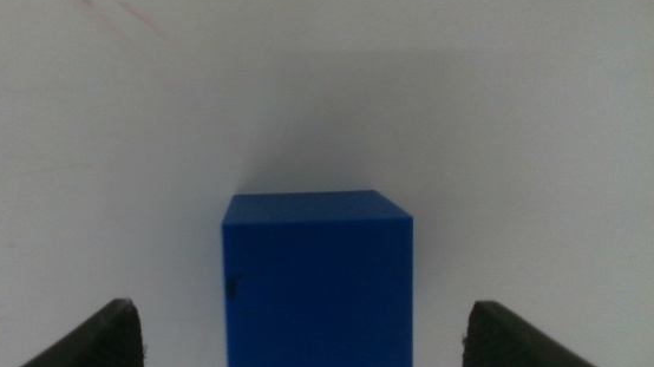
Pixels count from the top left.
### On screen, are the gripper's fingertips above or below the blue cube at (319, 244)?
below

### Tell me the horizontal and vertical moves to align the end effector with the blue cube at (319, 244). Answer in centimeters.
right 0.4; up 1.0

